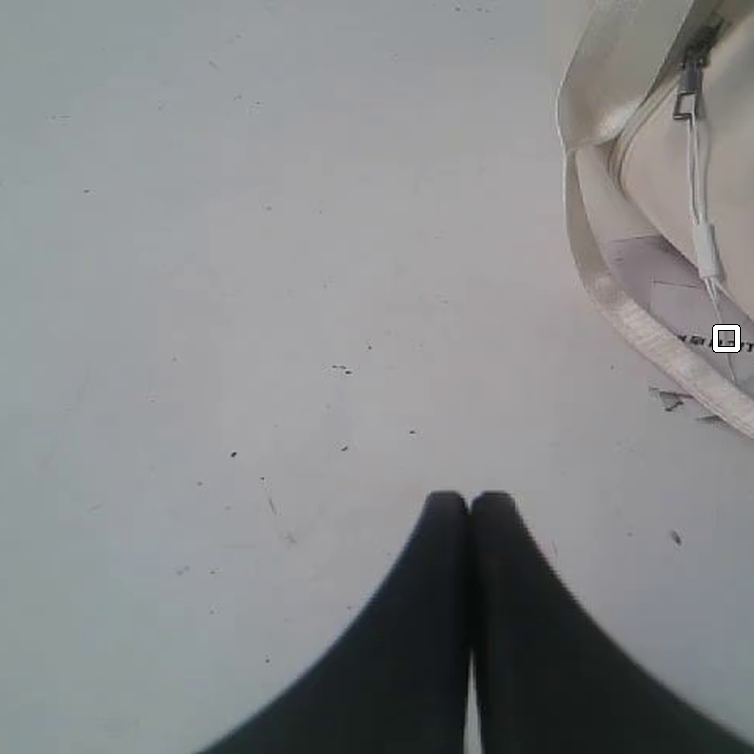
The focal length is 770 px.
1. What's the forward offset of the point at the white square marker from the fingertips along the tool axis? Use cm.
19.1cm
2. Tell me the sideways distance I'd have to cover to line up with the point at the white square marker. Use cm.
right 10.6cm
